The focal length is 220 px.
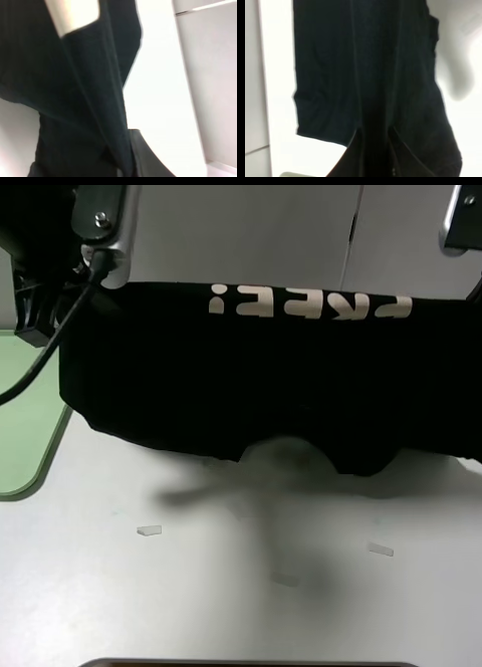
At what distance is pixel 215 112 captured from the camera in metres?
0.540

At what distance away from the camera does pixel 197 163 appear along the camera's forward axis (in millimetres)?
577

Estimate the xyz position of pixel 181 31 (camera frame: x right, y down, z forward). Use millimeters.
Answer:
(139, -128, 508)

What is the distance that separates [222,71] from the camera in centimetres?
48.1

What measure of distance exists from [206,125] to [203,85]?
4.42 inches

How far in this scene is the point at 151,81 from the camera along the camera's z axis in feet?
1.496

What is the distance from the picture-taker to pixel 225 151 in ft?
1.865

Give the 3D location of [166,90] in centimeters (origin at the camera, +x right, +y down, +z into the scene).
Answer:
(10.1, 0.4, 48.6)

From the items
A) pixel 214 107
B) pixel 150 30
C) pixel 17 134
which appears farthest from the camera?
pixel 214 107

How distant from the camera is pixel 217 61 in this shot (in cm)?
47.9

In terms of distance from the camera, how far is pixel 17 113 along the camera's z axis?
11.84 inches

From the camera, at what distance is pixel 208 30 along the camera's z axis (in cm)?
46.2

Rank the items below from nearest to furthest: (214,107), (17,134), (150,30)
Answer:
(17,134) → (150,30) → (214,107)

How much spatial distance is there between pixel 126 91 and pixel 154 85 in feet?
0.245

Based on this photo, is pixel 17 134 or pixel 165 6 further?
pixel 165 6

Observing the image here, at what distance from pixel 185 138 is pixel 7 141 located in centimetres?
39.2

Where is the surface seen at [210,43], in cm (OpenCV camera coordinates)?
(18.9, -9.5, 47.3)

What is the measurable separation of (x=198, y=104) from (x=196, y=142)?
3.80 inches

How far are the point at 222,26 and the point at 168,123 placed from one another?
0.738ft

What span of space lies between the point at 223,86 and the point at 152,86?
6.41 inches

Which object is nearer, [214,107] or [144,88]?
[144,88]

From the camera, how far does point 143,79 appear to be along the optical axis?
0.442 meters

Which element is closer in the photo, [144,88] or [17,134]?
[17,134]
